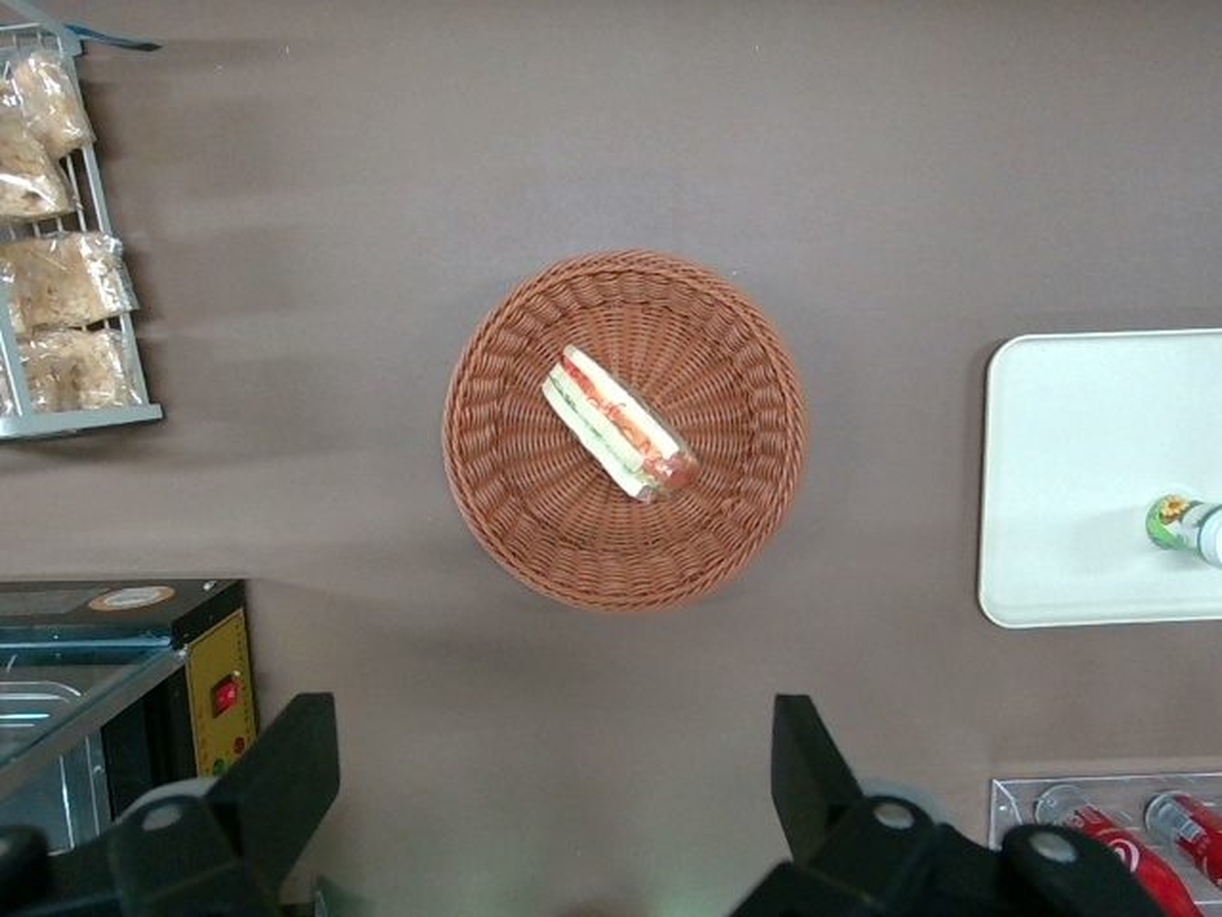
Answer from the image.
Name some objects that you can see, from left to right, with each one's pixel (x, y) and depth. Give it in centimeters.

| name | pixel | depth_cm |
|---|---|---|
| plastic bagged bread | [39, 85] | 53.5 |
| plastic bagged bread | [60, 279] | 55.6 |
| plastic bagged bread | [65, 369] | 56.3 |
| gray plastic crate | [81, 167] | 56.7 |
| black toaster oven | [113, 692] | 49.6 |
| wrapped sandwich | [646, 457] | 55.4 |
| brown wicker basket | [690, 341] | 60.9 |
| white tray | [1083, 432] | 64.2 |

